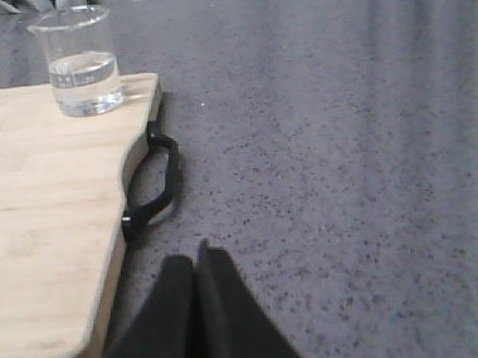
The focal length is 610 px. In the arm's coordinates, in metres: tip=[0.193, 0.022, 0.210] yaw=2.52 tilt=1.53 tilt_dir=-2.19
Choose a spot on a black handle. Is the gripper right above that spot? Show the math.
Black handle: pixel (150, 187)
Going straight down, the gripper lands: below the picture
Offset right in the picture ≈ -0.040 m
Offset up in the picture ≈ 0.207 m
Picture right, in the arm's axes = (cos(yaw), sin(yaw)) = (cos(2.52), sin(2.52)) = (-0.813, 0.582)
Picture up, in the arm's axes = (-sin(yaw), cos(yaw)) = (-0.582, -0.813)
Move = offset right × picture right + offset up × picture up = -0.040 × (-0.813, 0.582) + 0.207 × (-0.582, -0.813) = (-0.088, -0.192) m
Goal = tip + move = (0.193, 0.022) + (-0.088, -0.192) = (0.105, -0.170) m
Length of the move = √((-0.088)² + (-0.192)²) = 0.211 m
Lined up (within 0.02 m)? 0.211 ≥ 0.02, so no
